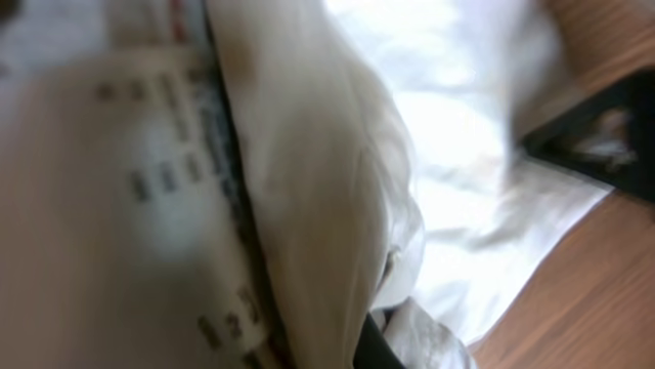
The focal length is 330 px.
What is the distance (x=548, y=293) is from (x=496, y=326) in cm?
5.0

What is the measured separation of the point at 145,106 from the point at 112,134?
0.077 ft

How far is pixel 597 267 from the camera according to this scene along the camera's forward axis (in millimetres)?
266

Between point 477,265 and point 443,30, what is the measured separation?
0.182 meters

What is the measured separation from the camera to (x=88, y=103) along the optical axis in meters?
0.176

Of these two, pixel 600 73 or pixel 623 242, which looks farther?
pixel 623 242

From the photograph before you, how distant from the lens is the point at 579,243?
26.0cm

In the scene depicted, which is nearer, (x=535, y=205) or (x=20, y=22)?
(x=20, y=22)

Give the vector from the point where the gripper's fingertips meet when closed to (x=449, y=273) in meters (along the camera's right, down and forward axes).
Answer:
(0.097, 0.036, 0.168)

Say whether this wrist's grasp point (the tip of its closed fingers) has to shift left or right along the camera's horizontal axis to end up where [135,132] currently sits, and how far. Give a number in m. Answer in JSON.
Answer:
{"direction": "left", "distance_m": 0.105}

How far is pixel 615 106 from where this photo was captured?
16.7 centimetres

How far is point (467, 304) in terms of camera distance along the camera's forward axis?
0.263 m

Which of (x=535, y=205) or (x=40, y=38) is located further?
(x=535, y=205)

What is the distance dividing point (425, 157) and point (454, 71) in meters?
0.066

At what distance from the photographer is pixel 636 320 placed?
0.922 feet

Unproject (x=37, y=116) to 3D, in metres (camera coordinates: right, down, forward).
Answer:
(-0.151, -0.036, 0.171)

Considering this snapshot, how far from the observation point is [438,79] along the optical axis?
0.241m

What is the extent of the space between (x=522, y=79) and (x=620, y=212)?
0.134 m

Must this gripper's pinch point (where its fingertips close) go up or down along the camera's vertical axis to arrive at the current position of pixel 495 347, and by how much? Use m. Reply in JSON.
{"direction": "down", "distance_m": 0.093}

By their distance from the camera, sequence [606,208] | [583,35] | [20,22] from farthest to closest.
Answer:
1. [606,208]
2. [583,35]
3. [20,22]

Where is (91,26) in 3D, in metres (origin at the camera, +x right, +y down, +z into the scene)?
(-0.130, -0.087, 0.180)

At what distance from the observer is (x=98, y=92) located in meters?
0.178

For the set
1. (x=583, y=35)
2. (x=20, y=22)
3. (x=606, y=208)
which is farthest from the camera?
(x=606, y=208)

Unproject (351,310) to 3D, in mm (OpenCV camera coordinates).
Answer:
(5, 29, 77)

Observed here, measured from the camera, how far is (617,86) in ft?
0.540

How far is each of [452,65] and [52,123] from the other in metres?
0.250

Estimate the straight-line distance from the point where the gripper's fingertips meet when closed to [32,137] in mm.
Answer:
180
